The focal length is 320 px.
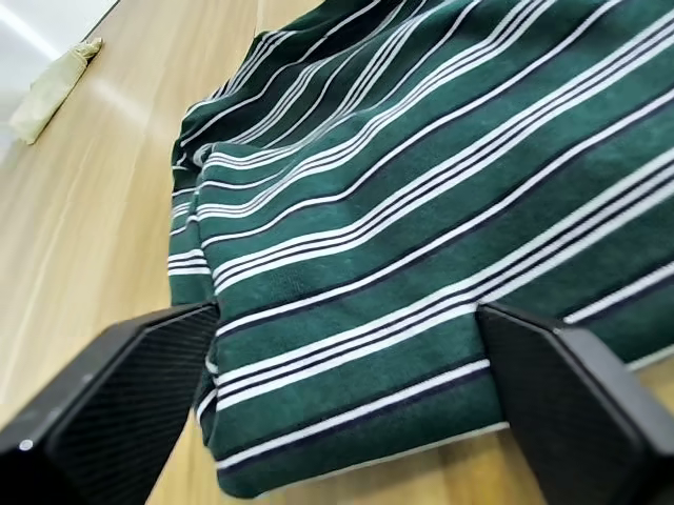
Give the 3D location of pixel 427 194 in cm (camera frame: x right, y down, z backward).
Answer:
(3.1, -2.9, -11.4)

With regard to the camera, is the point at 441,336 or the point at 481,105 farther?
the point at 481,105

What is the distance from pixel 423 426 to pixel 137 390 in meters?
0.072

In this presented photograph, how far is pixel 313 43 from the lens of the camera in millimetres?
198

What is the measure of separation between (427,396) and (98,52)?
2.258 ft

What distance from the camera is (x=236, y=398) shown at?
99 mm

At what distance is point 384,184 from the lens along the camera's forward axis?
0.124m

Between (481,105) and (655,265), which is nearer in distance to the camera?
(655,265)

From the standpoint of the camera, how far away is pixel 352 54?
17.2 cm

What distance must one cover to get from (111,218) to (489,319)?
0.290 metres

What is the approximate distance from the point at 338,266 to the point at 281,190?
0.151ft

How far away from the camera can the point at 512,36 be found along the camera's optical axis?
11.9 centimetres

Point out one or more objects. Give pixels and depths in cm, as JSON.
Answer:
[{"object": "small tan scrap", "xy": [53, 91], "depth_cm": 50.4}, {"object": "striped cloth", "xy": [421, 210], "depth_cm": 11.3}]

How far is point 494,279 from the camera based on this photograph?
0.093 metres

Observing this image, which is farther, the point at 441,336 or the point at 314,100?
the point at 314,100

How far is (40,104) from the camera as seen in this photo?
19.79 inches

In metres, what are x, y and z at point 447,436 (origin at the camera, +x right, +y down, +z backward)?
(0.030, 0.045, -0.090)

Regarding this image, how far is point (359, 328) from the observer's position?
10.7 cm
